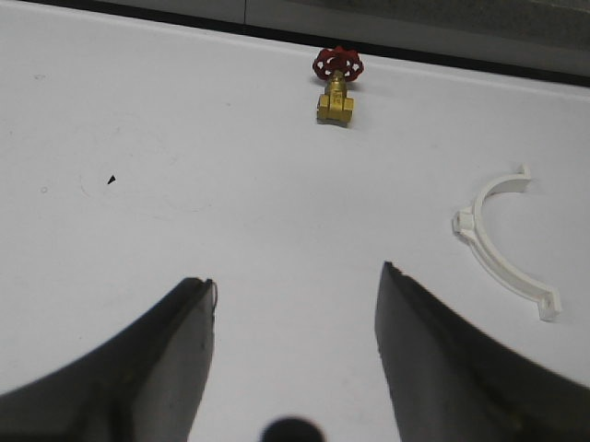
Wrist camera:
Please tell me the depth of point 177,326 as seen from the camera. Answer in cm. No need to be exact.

9

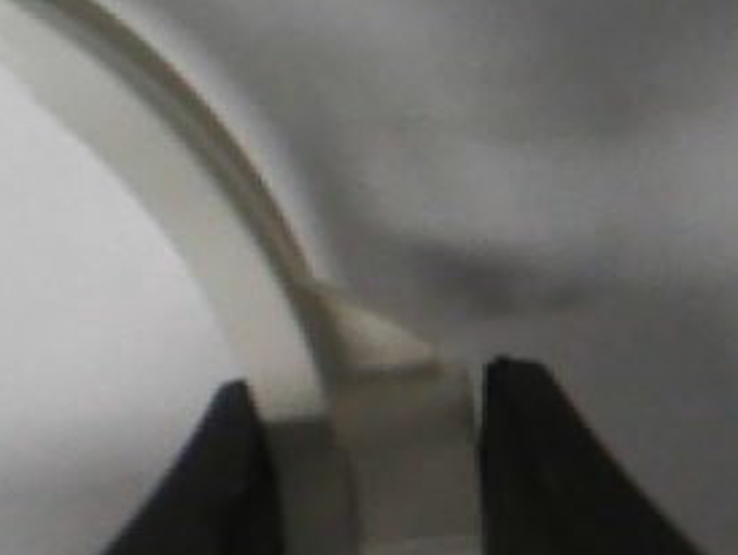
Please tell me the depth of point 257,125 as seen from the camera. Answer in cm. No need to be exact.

14

